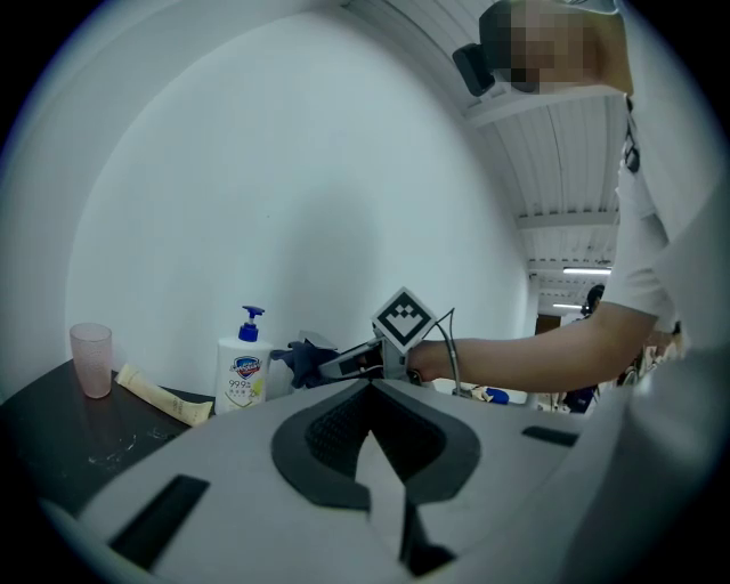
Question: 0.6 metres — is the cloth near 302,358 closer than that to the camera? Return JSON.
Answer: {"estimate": true}

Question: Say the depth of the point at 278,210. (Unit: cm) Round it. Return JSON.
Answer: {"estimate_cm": 32}

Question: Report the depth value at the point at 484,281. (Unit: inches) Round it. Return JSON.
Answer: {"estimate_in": 39}

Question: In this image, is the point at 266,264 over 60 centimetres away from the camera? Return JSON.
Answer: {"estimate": false}

